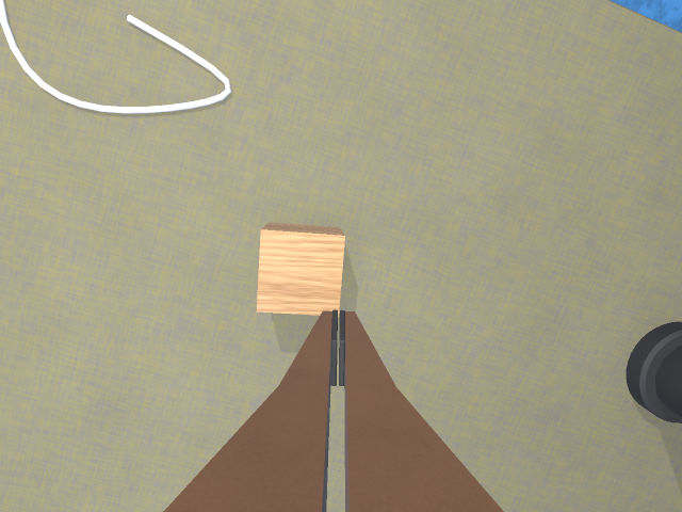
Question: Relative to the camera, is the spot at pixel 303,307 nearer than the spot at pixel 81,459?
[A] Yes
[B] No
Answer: [A]

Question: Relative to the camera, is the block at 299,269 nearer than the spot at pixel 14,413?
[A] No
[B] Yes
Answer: [B]

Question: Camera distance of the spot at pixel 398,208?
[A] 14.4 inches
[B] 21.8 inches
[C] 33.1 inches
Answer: [A]

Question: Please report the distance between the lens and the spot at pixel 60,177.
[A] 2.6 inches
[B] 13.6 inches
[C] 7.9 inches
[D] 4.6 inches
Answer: [B]

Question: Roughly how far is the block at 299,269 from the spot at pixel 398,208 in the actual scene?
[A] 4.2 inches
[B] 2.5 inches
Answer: [A]

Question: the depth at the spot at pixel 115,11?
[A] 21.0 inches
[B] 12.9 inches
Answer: [B]

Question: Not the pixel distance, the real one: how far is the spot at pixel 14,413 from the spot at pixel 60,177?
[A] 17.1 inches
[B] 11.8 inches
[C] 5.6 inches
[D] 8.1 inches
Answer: [D]

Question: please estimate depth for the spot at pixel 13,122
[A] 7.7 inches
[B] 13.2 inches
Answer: [B]

